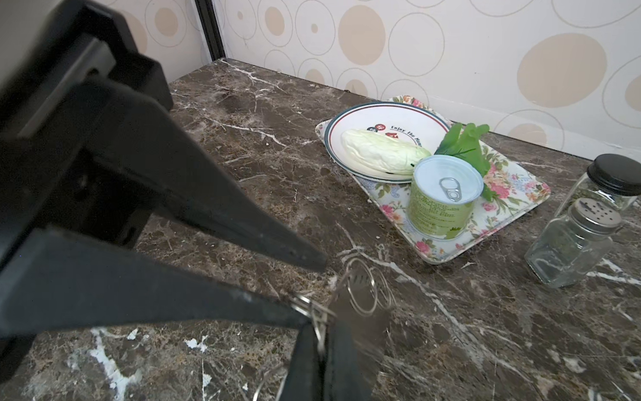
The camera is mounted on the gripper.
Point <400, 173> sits 38.7 centimeters from the camera.
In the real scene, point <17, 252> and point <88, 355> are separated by 29.8 centimeters, point to point.
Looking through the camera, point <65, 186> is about 7.2 centimeters away.
